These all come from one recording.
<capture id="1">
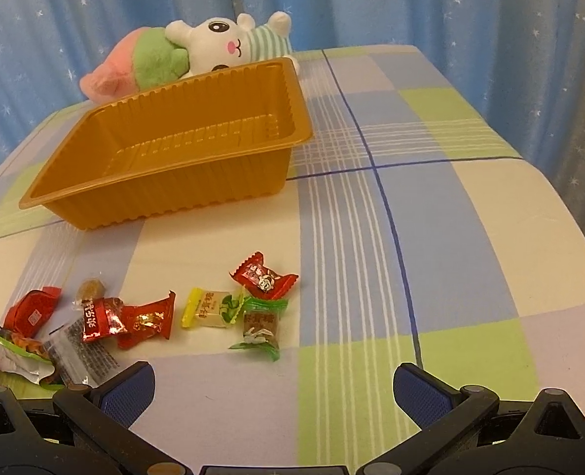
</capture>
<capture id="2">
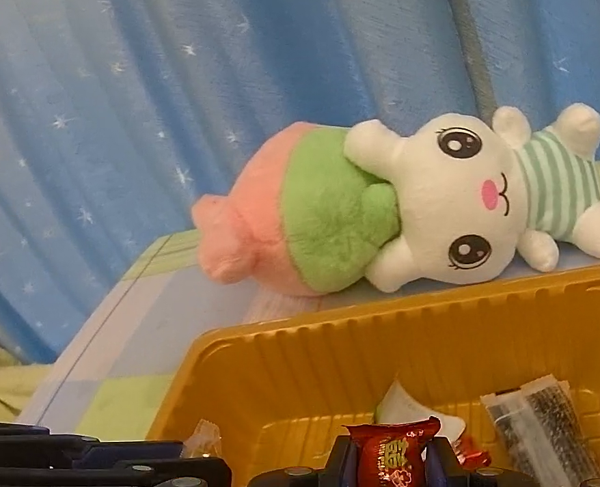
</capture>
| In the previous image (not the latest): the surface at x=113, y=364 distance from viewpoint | 211mm |
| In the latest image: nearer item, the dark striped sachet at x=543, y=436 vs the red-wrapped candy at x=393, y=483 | the red-wrapped candy |
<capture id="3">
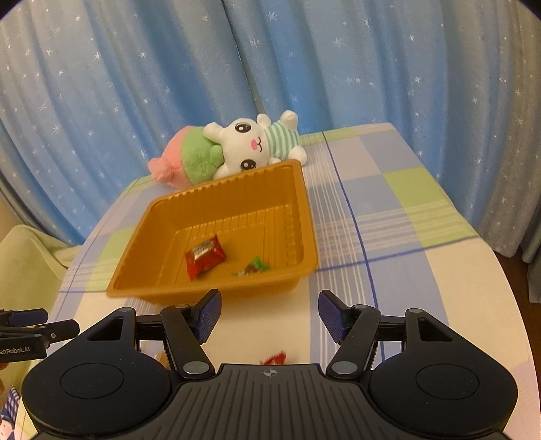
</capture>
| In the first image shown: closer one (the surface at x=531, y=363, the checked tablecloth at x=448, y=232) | the surface at x=531, y=363 |
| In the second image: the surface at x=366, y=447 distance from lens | 133mm |
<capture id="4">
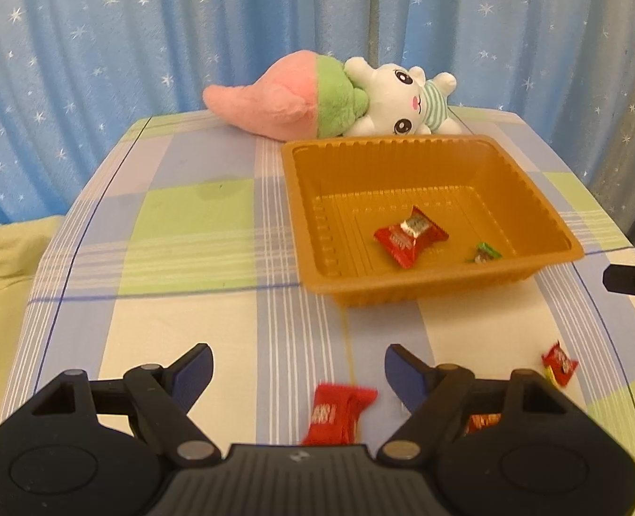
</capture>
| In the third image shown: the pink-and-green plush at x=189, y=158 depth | 456mm |
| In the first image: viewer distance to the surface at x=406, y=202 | 301mm |
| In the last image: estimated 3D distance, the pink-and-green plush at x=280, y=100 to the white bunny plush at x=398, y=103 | 169mm |
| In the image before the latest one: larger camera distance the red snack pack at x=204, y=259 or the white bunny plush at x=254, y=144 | the white bunny plush |
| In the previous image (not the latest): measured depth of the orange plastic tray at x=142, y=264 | 350mm |
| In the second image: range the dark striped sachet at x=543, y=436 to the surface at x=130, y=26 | 638mm |
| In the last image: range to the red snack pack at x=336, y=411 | 229mm |
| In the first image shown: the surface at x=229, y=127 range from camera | 432mm |
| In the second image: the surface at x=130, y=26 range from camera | 598mm |
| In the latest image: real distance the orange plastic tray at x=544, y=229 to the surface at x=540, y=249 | 22mm |
